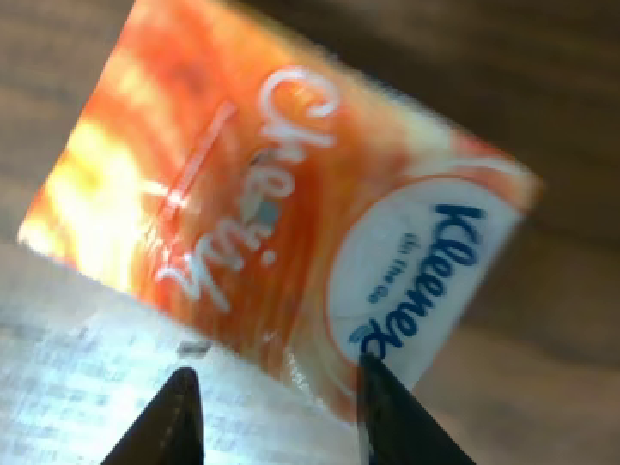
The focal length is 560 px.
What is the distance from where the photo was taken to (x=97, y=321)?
120 mm

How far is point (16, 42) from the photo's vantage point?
111 millimetres

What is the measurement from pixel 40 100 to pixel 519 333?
0.375 feet

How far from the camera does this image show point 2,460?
12.3 cm

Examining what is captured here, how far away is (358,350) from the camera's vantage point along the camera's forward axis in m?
0.096

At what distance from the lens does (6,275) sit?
117mm

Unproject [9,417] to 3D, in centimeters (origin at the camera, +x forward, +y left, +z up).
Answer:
(12.2, 6.8, -4.2)

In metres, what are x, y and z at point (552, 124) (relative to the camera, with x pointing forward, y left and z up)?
(0.119, -0.050, 0.023)

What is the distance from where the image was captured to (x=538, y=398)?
12.7 cm

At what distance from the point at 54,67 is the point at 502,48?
3.69 inches

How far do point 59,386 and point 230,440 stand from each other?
0.132ft

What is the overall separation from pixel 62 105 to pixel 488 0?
91 mm

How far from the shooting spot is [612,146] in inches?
4.75

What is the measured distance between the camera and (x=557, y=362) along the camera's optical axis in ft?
0.415

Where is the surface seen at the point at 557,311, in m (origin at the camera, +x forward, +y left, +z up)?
(0.125, -0.053, -0.017)

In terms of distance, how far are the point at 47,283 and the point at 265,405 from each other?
0.055 m

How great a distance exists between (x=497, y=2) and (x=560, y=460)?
0.100 m

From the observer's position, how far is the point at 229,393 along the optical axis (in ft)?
0.406
